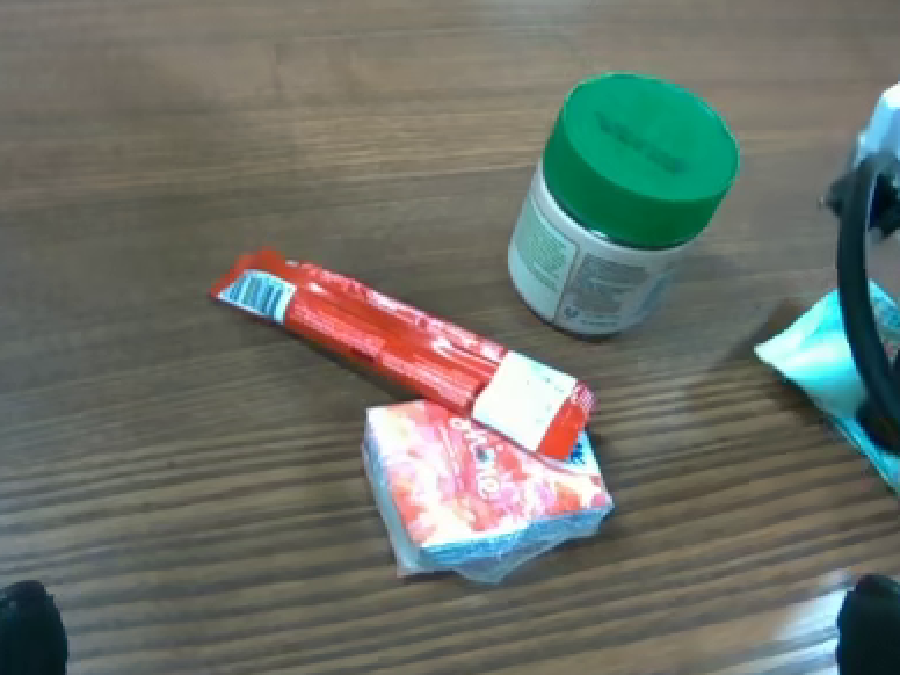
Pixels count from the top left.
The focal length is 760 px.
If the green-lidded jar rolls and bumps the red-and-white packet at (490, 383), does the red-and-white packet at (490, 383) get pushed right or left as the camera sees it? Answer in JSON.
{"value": "left"}
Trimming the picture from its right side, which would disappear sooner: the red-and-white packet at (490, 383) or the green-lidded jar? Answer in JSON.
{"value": "the green-lidded jar"}
